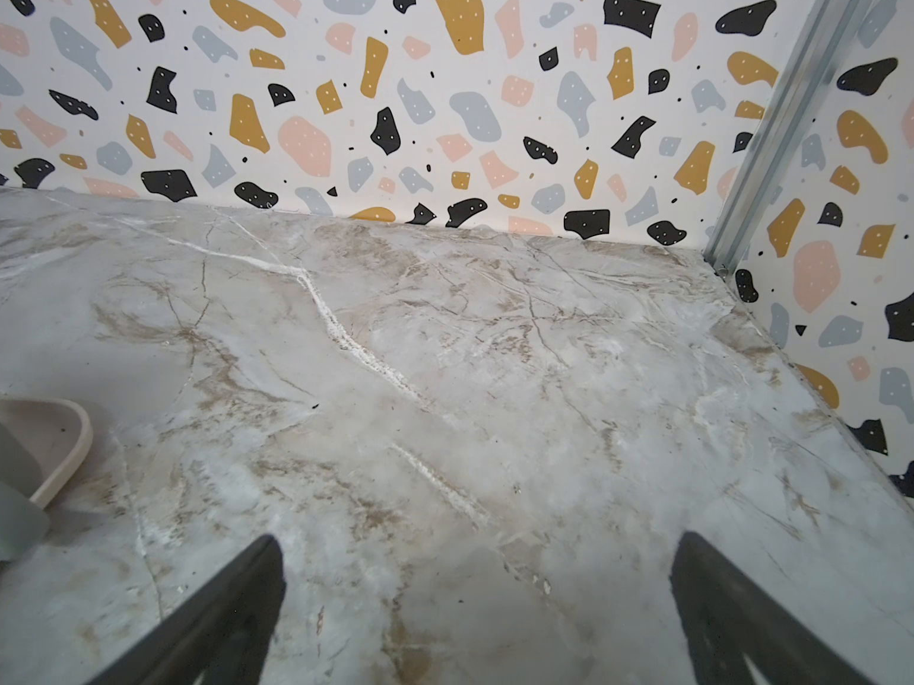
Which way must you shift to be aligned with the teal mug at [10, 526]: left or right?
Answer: left
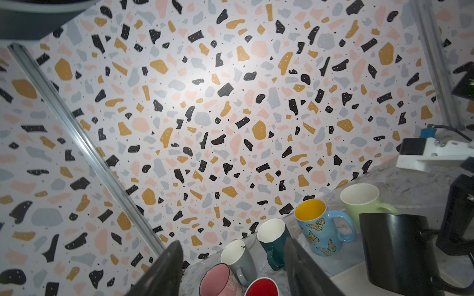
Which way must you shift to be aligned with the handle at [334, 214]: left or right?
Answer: right
